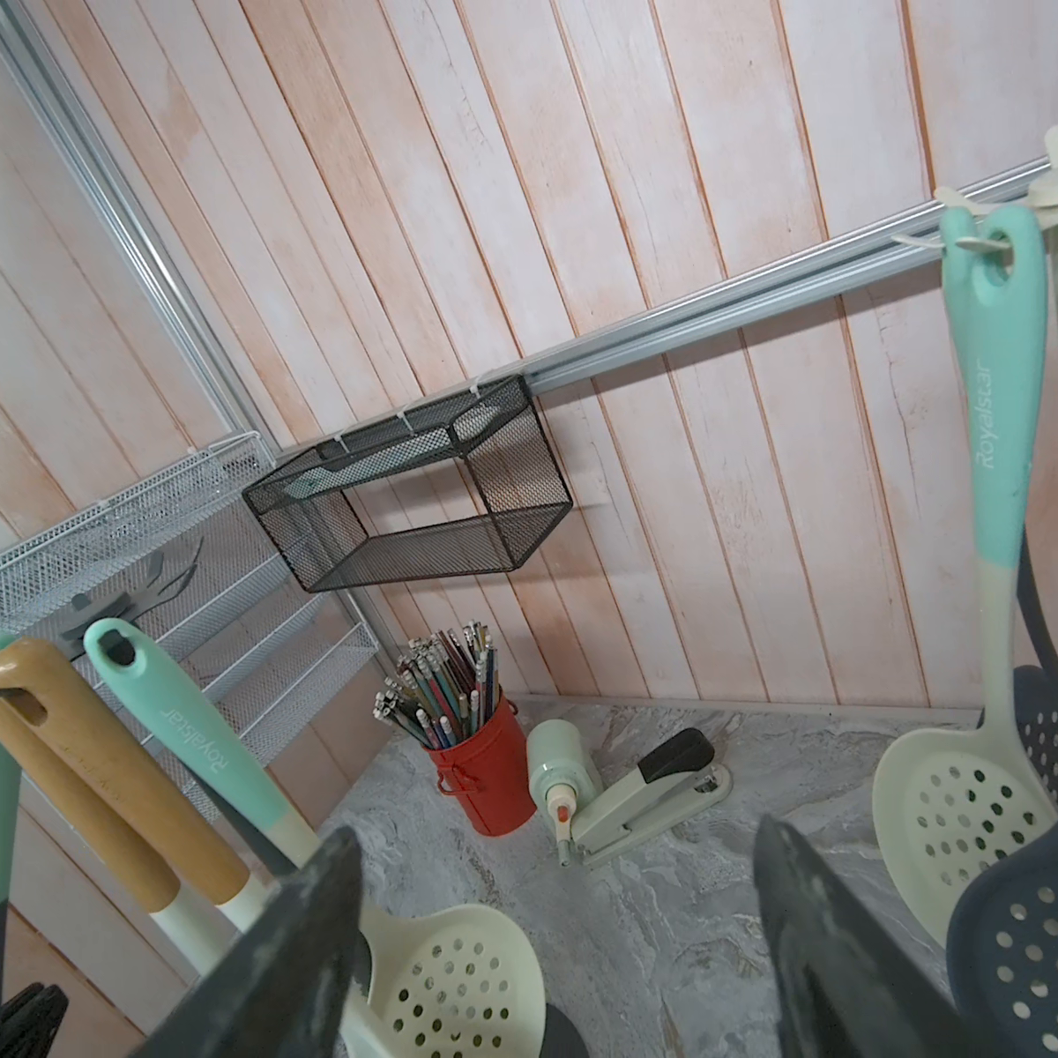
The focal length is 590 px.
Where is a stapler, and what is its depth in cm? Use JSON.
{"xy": [674, 784], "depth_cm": 52.1}
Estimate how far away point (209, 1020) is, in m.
0.060
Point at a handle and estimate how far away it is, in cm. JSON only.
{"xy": [56, 703], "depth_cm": 22.1}
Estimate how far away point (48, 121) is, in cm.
67.9
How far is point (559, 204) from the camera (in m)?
0.507
